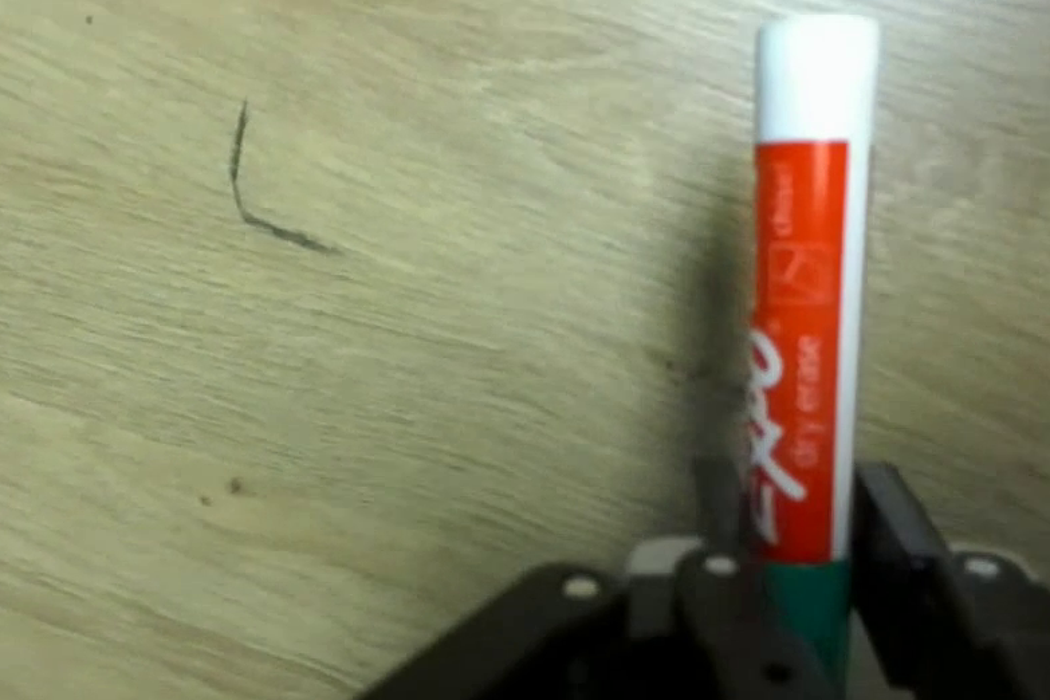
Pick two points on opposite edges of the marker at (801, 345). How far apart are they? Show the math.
Real size ≈ 1.7 cm
Edges: (746, 343), (859, 348)
Size in the image = √((859 − 746)² + (348 − 343)²) = 113 px
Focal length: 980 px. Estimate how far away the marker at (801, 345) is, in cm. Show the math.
Depth = focal length × real size / size in the image = 980 × 1.7 / 113 = 14.7 cm
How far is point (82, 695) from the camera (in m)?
0.295
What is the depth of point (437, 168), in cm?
23.2
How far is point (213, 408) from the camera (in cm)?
25.9
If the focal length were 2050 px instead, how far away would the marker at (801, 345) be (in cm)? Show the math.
Depth = focal length × real size / size in the image = 2050 × 1.7 / 113 = 30.8 cm
